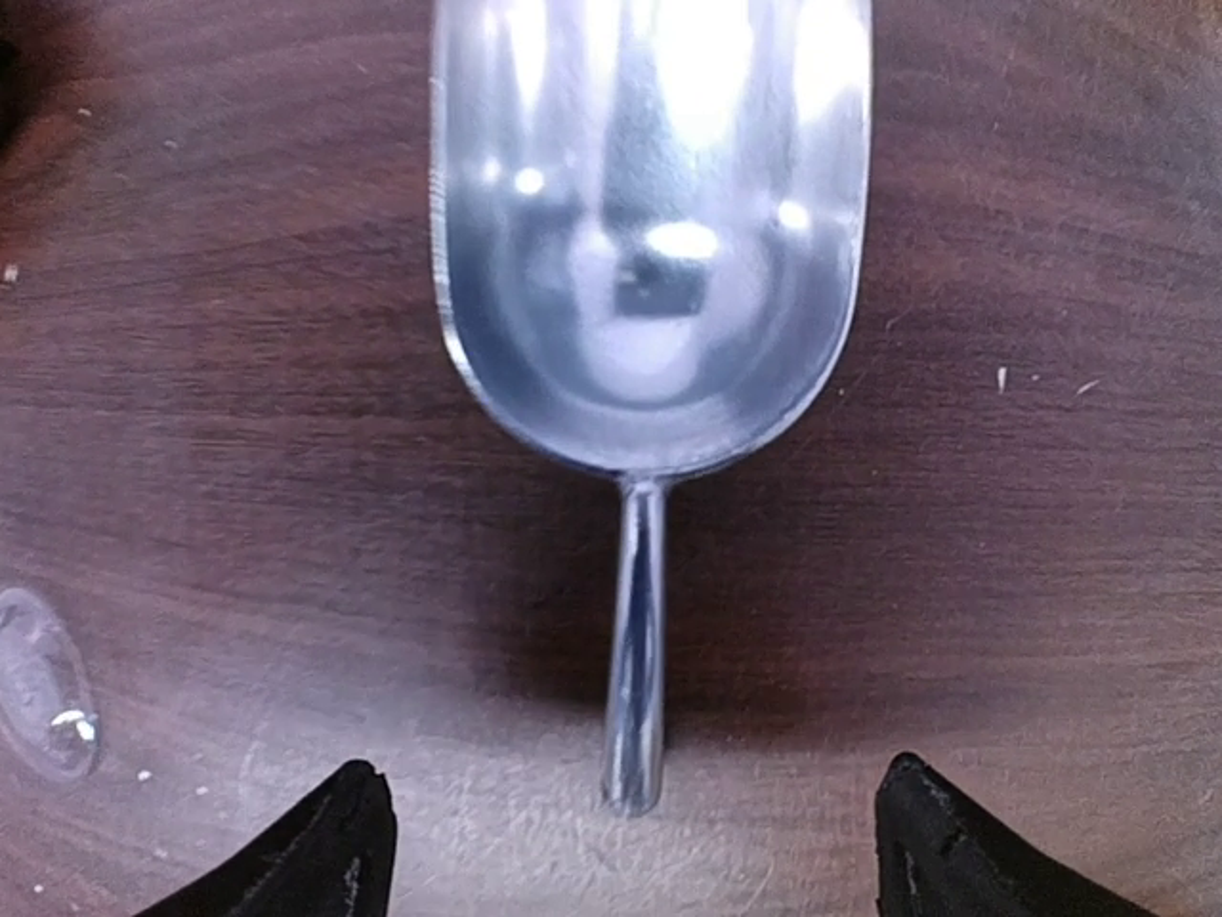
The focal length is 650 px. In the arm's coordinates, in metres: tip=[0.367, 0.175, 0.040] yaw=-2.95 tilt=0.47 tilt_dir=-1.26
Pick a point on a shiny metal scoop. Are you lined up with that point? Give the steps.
Shiny metal scoop: at (652, 163)
Going straight down, the gripper lands at: (635, 766)
Offset right in the picture ~ 0.005 m
Offset up in the picture ~ 0.106 m
Picture right, in the arm's axes = (cos(yaw), sin(yaw)) = (cos(-2.95), sin(-2.95)) = (-0.982, -0.190)
Picture up, in the arm's axes = (-sin(yaw), cos(yaw)) = (0.190, -0.982)
Move = offset right * picture right + offset up * picture up = 0.005 * (-0.982, -0.190) + 0.106 * (0.190, -0.982) = (0.015, -0.105) m
Goal = tip + move = (0.367, 0.175) + (0.015, -0.105) = (0.382, 0.070) m
Distance to move = sqrt(0.015**2 + (-0.105)**2) = 0.106 m
Lined up (within 0.02 m)? 0.106 >= 0.02, so no
